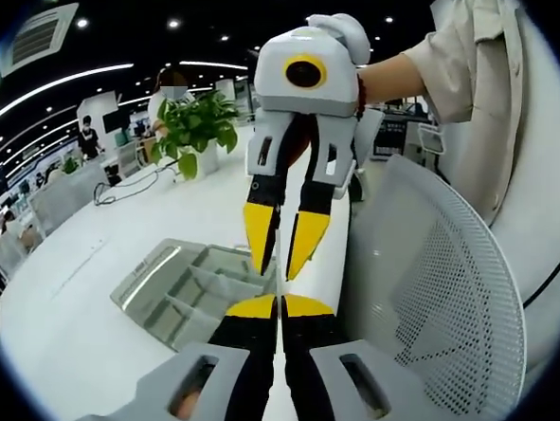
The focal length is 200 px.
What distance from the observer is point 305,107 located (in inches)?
5.41

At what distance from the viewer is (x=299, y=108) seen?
14.0 centimetres

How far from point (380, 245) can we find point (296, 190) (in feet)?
0.995

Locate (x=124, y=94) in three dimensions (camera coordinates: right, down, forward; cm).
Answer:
(-424.0, -314.7, 349.7)

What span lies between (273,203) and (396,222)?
0.178m

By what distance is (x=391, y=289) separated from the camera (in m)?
0.184

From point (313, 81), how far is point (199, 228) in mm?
378

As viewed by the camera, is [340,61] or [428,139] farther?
[428,139]

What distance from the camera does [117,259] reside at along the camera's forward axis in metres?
0.329

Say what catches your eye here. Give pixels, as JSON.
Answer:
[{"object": "white mesh chair", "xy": [434, 294]}]

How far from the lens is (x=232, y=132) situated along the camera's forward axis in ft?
2.130

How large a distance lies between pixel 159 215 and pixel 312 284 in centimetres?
44.2

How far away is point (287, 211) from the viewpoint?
16.88 inches

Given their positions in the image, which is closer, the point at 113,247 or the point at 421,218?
the point at 421,218

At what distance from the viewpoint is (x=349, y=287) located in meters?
0.256

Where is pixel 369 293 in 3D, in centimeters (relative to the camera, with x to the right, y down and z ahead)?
(11.0, 10.3, 21.5)

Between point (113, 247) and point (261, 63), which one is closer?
point (261, 63)

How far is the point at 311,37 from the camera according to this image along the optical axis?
0.089 meters
